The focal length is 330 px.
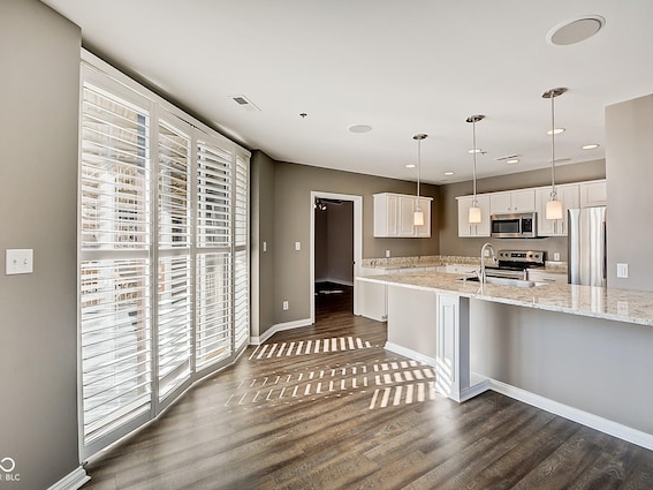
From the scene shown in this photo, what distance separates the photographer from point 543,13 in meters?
1.64

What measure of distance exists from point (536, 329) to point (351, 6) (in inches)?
107

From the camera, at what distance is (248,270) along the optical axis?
4.30 meters

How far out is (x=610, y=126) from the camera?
2.76 meters

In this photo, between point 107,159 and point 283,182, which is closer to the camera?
point 107,159

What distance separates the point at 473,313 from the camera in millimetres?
3226

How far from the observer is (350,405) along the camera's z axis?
2.74 metres

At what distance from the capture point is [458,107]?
2.92m

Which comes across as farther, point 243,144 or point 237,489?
point 243,144

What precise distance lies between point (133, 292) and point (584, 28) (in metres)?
3.14

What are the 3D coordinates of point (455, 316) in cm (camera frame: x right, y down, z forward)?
(109, 60, 279)

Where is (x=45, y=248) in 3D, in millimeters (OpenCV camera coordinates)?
(-1415, 17, 1724)

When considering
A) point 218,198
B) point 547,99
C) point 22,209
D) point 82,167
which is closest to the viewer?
point 22,209

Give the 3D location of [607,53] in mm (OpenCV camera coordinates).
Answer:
(1721, -1170, 1999)

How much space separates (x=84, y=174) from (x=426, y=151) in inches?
149

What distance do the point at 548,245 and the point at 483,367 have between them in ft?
11.0

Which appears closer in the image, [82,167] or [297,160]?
[82,167]

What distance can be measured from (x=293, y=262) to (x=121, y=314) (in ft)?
9.81

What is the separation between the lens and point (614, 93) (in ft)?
8.38

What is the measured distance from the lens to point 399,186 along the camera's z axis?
21.3 feet

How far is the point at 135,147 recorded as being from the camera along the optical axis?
7.60 ft

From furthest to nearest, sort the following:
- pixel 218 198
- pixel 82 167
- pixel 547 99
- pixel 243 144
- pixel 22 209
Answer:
pixel 243 144 → pixel 218 198 → pixel 547 99 → pixel 82 167 → pixel 22 209

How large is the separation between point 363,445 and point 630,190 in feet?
9.38
